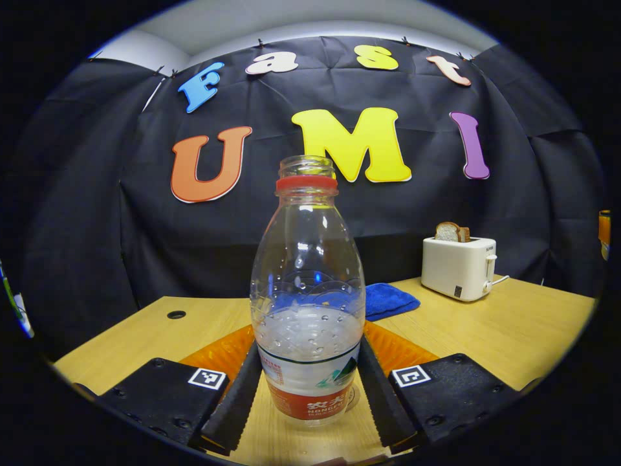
Q1. pixel (359, 301) further from lens than pixel (180, 126)
(Y/N)
A1. N

Q2. Give me the depth of pixel (461, 171).
A2. The depth is 52.2 centimeters.

Q3. What's the straight distance from pixel (180, 126) over to pixel (359, 301)?
A3. Roughly 87.3 centimeters in a straight line.

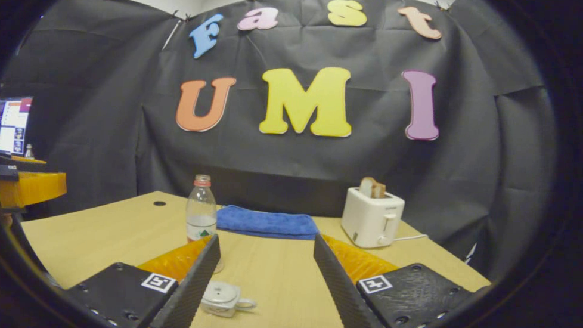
Q4. pixel (171, 117) further from lens than pixel (140, 279)
(Y/N)
A4. Y

Q5. Give me the depth of pixel (197, 55).
A5. The depth is 81.4 centimeters.

Q6. What's the straight distance from pixel (357, 83) over to pixel (171, 117)?
A6. Roughly 87.9 centimeters in a straight line.

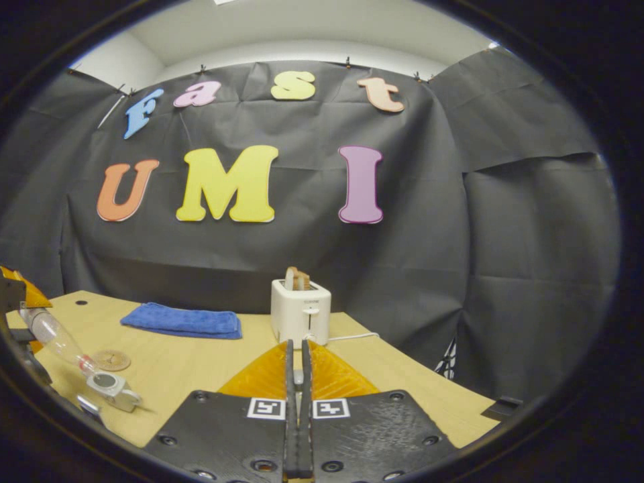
Q7. pixel (132, 336) further from lens than pixel (288, 176)
(Y/N)
A7. N

Q8. Give me the depth of pixel (402, 227).
A8. The depth is 72.4 centimeters.

Q9. What's the straight distance from pixel (402, 227) over to pixel (132, 336)?
A9. Roughly 91.2 centimeters in a straight line.

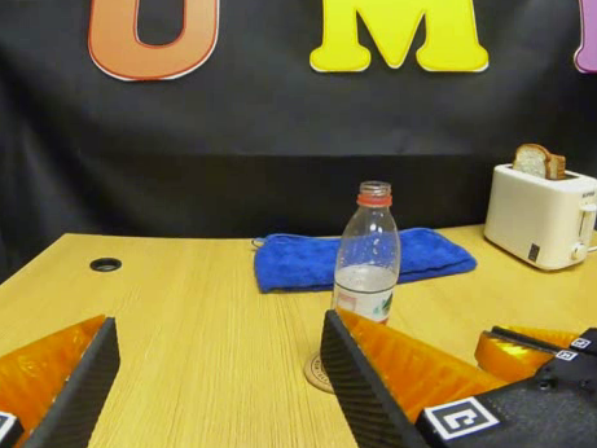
Q10. pixel (211, 407) further from lens than pixel (225, 218)
(Y/N)
A10. N

Q11. Give me the depth of pixel (165, 407).
A11. The depth is 31.7 centimeters.

Q12. What's the straight distance from pixel (105, 373) over to pixel (91, 342)?
A12. Roughly 1.4 centimeters in a straight line.

